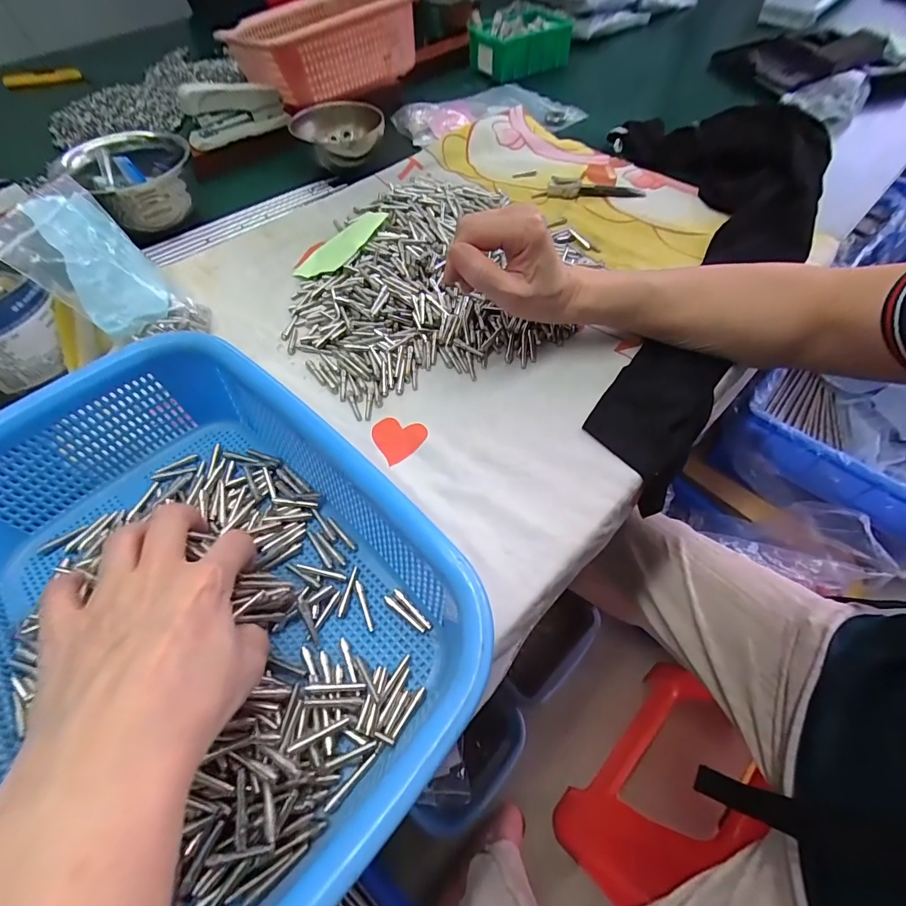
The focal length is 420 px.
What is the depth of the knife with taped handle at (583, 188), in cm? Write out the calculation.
Opposite edges: (546, 186), (643, 196)
Physical span ≈ 11.1 cm
Span in the image = √((643 - 546)² + (196 - 186)²) = 98 px
Distance = focal length · physical span / span in the image = 420 · 11.1 / 98 = 47.6 cm
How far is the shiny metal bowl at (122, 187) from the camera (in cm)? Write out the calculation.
Opposite edges: (50, 174), (182, 174)
Physical span ≈ 13.6 cm
Span in the image = 182 - 50 = 132 px
Distance = focal length · physical span / span in the image = 420 · 13.6 / 132 = 43.3 cm
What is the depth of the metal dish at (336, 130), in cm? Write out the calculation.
Opposite edges: (288, 128), (384, 128)
Physical span ≈ 11.6 cm
Span in the image = 384 - 288 = 96 px
Distance = focal length · physical span / span in the image = 420 · 11.6 / 96 = 50.8 cm
